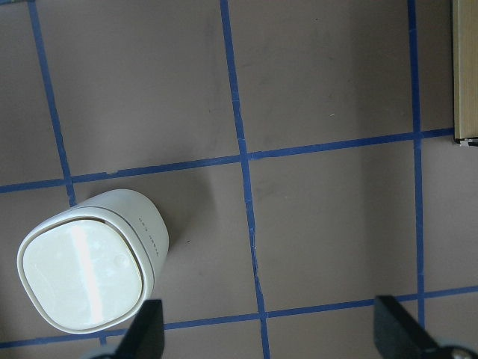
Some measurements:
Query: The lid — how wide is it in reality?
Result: 115 millimetres
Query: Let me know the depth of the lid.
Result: 355 millimetres
